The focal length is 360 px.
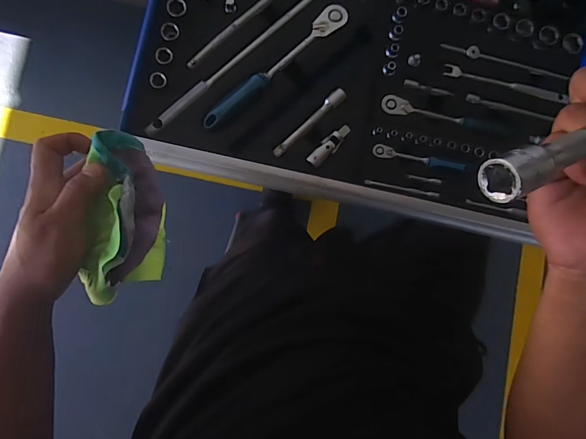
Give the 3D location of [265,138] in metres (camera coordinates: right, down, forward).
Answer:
(-0.037, -0.109, 0.487)

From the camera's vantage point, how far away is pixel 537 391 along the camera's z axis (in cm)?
29.7

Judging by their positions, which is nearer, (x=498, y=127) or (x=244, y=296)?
(x=244, y=296)

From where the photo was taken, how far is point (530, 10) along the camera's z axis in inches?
19.96

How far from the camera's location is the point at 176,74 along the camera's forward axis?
17.52 inches

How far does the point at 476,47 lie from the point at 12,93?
1438mm

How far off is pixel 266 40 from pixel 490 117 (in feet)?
1.038

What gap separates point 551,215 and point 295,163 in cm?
27.8

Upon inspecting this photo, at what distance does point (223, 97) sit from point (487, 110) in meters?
0.354

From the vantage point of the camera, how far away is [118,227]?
30.3 cm

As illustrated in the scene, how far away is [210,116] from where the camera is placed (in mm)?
468

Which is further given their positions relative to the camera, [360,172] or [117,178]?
[360,172]

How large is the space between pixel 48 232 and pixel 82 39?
144.5 cm

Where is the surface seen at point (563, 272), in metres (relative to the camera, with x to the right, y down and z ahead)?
(0.195, 0.039, 0.266)

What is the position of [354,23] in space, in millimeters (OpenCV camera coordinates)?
(82, -263, 492)

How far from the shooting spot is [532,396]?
29.9cm

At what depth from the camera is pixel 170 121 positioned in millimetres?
445

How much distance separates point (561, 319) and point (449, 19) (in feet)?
1.347

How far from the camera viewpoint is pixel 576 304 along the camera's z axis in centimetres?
26.9

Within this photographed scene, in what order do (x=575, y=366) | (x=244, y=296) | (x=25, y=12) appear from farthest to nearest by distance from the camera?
1. (x=25, y=12)
2. (x=244, y=296)
3. (x=575, y=366)

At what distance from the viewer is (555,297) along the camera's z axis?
279mm

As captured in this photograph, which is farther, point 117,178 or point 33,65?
point 33,65

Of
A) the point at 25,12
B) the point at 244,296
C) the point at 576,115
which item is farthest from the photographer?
the point at 25,12
